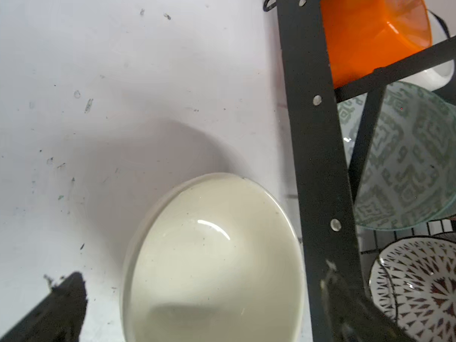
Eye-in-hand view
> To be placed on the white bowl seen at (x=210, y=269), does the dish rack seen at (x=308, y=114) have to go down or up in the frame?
down
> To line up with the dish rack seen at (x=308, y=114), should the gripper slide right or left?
right
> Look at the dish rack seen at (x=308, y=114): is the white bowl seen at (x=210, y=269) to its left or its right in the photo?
left
